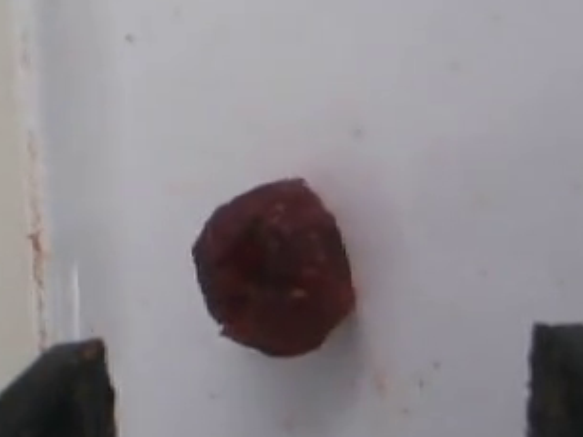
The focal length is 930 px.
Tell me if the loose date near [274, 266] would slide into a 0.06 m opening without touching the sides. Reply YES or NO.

YES

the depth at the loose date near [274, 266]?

around 6.2 in

